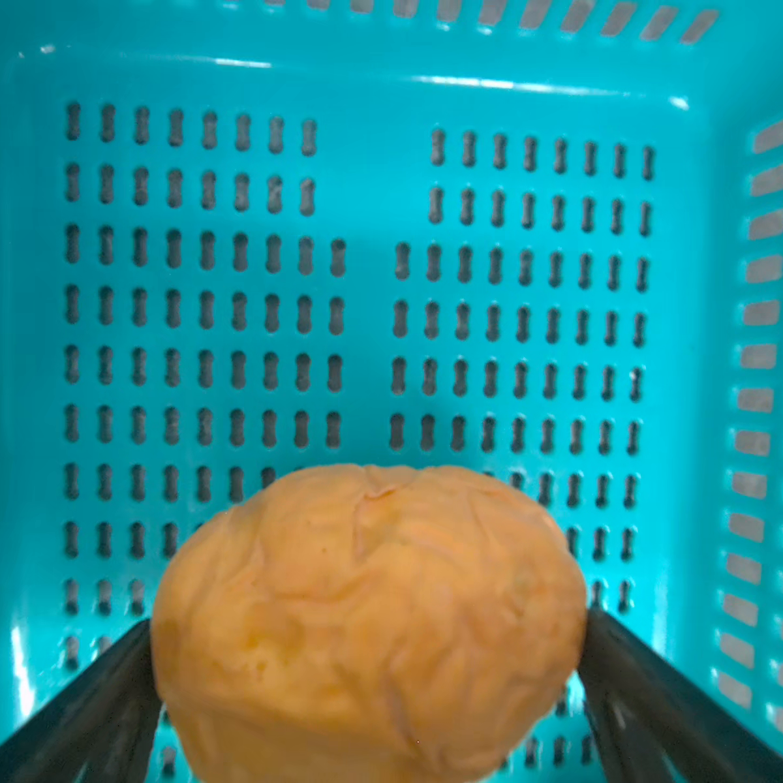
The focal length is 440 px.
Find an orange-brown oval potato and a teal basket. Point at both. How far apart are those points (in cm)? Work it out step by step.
Orange-brown oval potato: at (371, 615), depth ≈ 7.7 cm
Teal basket: at (149, 254), depth ≈ 11.8 cm
Difference across the image ≈ 9.3 cm
Depth difference = 11.8 - 7.7 = 4.1 cm
Straight-line distance = sqrt(difference across the image^2 + depth difference^2) = sqrt(9.3^2 + 4.1^2) = 10.2 cm
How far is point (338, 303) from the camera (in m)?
0.12
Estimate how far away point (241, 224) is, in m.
0.12
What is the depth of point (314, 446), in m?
0.12
